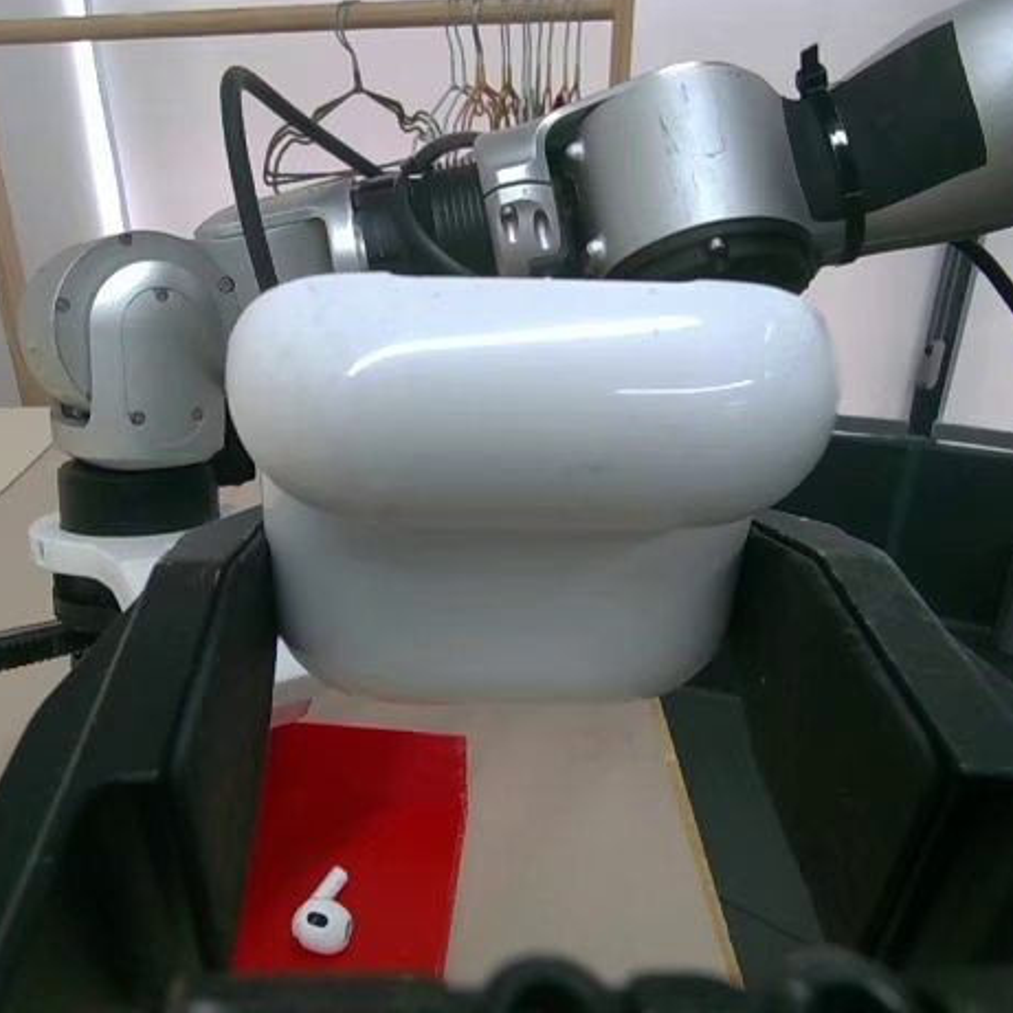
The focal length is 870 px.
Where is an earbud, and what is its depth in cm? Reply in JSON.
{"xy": [321, 926], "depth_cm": 25.0}
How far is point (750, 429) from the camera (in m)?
0.07
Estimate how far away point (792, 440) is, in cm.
7.2
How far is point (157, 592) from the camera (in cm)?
7.7
